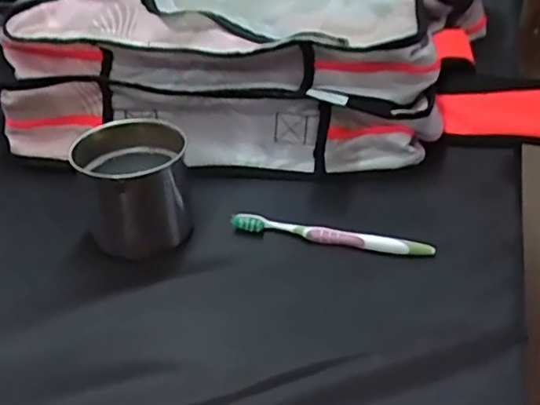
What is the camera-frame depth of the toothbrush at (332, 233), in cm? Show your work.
Opposite edges: (231, 220), (434, 253)
Real size across the line of sight ≈ 19.4 cm
Size in pixels = √((434 − 231)² + (253 − 220)²) = 206 px
Focal length ≈ 570 px
Distance from the camera = focal length × real size / size in pixels = 570 × 19.4 / 206 = 53.7 cm
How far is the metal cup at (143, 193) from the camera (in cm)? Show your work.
Opposite edges: (129, 119), (130, 259)
Real size across the line of sight ≈ 13.5 cm
Size in pixels = √((130 − 129)² + (259 − 119)²) = 140 px
Distance from the camera = focal length × real size / size in pixels = 570 × 13.5 / 140 = 55.0 cm
